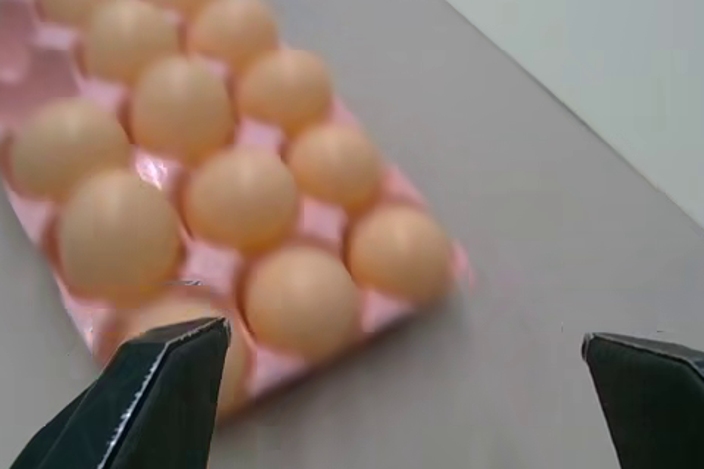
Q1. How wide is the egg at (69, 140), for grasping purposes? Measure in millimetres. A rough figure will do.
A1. approximately 41 mm

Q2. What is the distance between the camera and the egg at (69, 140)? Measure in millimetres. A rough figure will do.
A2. approximately 199 mm

